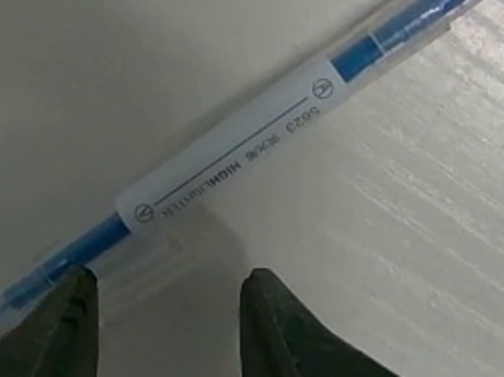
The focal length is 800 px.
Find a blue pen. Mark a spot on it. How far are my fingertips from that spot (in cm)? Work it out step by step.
Where the fingertips would meet: at (168, 287), depth ≈ 14.9 cm
Blue pen: at (418, 15), depth ≈ 14.0 cm
Forward = object depth - fingertip depth = 14.0 - 14.9 = -0.9 cm
Right of the fingertips ≈ 4.4 cm
Down from the fingertips ≈ -4.9 cm
Straight-line distance = sqrt(forward^2 + right^2 + down^2) = sqrt((-0.9)^2 + 4.4^2 + (-4.9)^2) = 6.6 cm
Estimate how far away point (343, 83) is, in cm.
14.1
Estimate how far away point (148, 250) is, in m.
0.158
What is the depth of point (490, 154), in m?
0.145
